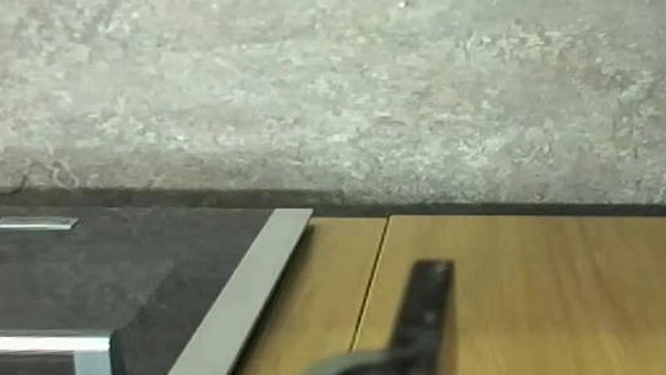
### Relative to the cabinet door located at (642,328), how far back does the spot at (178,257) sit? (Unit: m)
about 0.199 m

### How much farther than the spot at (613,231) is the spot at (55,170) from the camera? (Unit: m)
about 0.272 m

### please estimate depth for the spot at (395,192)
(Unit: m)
about 1.337 m

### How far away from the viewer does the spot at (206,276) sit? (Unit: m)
about 0.976 m

